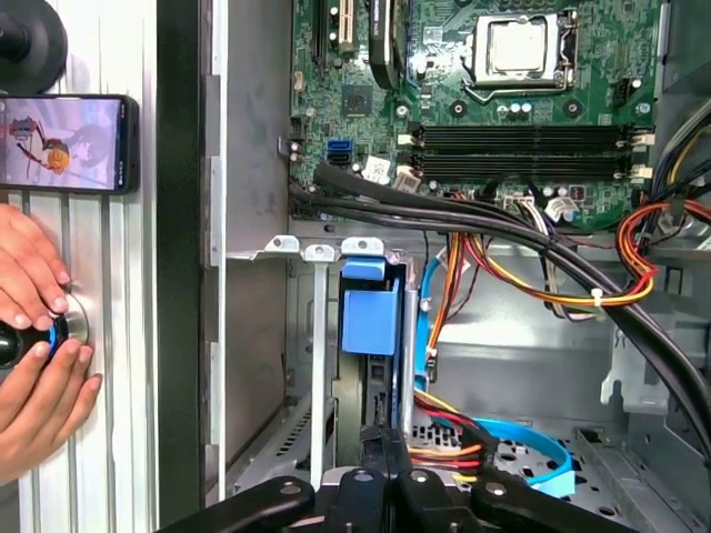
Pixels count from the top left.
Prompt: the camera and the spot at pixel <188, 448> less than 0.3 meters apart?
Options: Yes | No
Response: Yes

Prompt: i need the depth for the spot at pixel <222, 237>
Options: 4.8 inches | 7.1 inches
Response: 7.1 inches

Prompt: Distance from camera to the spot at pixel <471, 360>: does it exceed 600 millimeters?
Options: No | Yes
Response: No

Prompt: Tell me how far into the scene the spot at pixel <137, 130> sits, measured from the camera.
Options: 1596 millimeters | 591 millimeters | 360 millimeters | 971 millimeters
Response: 360 millimeters

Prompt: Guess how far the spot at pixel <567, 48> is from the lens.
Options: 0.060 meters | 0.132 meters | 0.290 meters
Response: 0.290 meters

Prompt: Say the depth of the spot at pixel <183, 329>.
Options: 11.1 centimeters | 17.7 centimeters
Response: 17.7 centimeters

